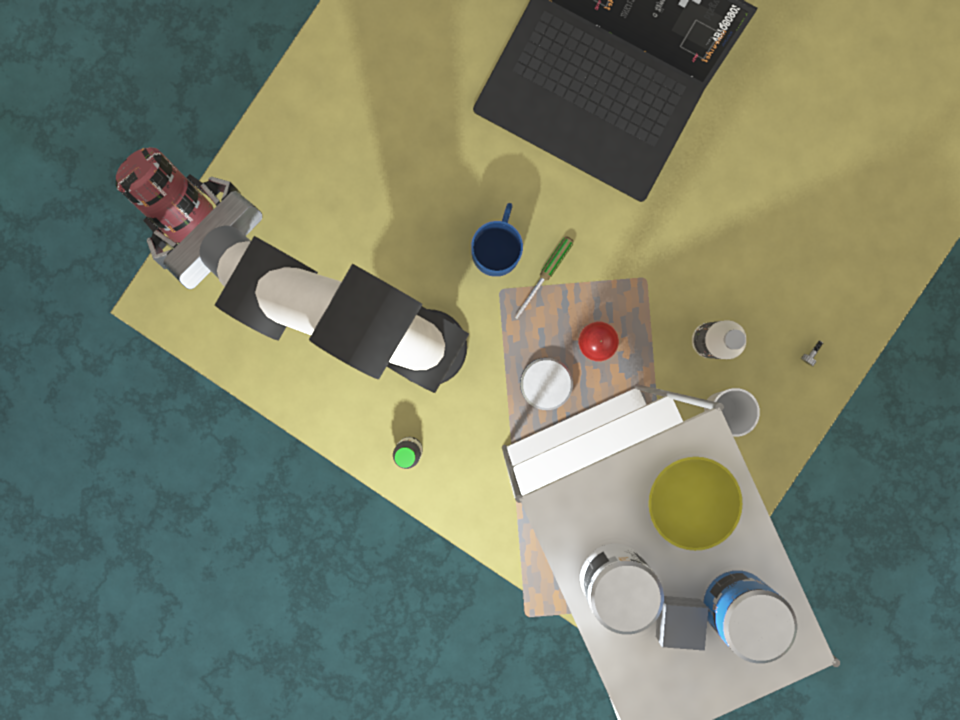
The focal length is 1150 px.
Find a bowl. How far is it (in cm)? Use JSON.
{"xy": [695, 503], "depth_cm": 125.2}
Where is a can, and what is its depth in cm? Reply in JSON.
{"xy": [546, 383], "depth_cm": 186.2}
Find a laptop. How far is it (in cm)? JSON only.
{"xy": [610, 80], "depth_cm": 188.0}
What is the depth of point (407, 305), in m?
1.320
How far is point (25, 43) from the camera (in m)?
2.714
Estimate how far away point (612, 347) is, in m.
1.844
